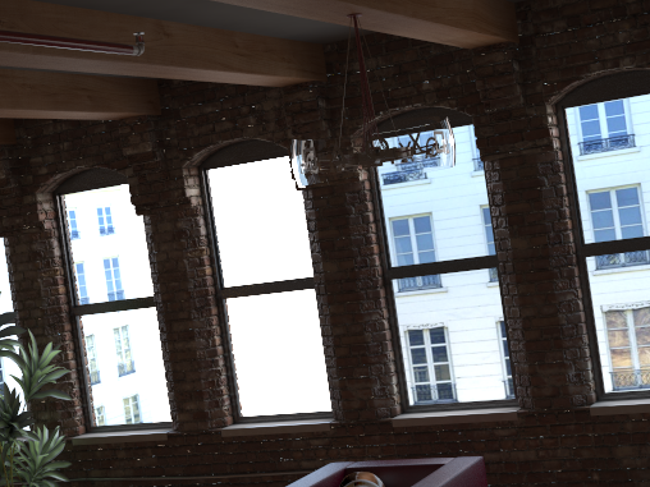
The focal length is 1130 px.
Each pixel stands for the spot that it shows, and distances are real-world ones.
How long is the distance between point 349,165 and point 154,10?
1.69 metres

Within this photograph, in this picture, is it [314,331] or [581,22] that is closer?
[581,22]

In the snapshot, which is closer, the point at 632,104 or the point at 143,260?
the point at 632,104

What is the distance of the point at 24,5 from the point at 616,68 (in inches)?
140

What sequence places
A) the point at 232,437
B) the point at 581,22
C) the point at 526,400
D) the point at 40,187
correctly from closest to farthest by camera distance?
the point at 581,22
the point at 526,400
the point at 232,437
the point at 40,187

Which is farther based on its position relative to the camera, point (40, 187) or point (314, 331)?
point (40, 187)

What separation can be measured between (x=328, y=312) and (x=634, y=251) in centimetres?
228

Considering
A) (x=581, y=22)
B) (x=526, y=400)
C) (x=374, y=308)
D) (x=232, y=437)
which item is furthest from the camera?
(x=232, y=437)

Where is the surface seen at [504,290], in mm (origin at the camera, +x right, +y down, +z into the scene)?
(1220, 323, 7642)

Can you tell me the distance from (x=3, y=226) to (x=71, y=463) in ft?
6.65

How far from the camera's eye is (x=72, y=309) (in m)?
9.67

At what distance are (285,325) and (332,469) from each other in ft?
5.68

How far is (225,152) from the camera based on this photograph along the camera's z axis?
8.78 metres

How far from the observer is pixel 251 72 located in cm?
723

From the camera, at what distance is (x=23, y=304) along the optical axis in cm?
972

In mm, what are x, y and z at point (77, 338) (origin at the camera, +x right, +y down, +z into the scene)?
(-2020, 774, 9667)

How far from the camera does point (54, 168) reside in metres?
9.37

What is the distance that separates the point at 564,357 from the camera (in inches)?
292

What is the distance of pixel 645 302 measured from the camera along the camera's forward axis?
7264mm

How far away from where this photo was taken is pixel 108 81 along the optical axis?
27.3 feet

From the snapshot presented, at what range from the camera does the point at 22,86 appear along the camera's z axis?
760 cm

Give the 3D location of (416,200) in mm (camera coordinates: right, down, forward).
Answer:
(652, -310, 8054)

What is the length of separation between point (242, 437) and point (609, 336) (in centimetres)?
295
